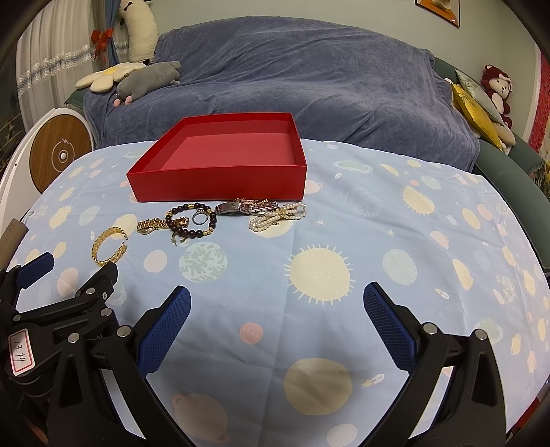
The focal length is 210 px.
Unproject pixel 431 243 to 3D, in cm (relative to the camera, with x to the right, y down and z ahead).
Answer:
(20.6, 2.6, 22.2)

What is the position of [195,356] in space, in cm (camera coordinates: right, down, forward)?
(-6.5, 10.8, 13.8)

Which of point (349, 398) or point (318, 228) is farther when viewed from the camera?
point (318, 228)

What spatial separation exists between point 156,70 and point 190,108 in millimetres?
518

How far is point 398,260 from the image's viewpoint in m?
0.211

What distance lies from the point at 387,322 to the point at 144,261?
0.754 feet

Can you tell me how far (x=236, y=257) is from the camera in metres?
0.212

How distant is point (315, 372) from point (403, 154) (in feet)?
3.118

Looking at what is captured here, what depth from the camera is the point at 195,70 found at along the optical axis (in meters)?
1.059

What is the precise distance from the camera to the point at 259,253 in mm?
217

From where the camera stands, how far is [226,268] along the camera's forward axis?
0.202 m

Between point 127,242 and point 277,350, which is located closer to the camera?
point 277,350

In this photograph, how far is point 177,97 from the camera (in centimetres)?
78.7

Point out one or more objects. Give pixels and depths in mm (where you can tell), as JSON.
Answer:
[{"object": "pearl strand", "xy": [276, 216]}, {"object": "silver watch", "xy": [246, 207], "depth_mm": 256}]

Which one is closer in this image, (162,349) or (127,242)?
(162,349)

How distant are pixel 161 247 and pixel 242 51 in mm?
1282

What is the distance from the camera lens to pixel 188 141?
1.348 ft

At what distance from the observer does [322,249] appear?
222 mm
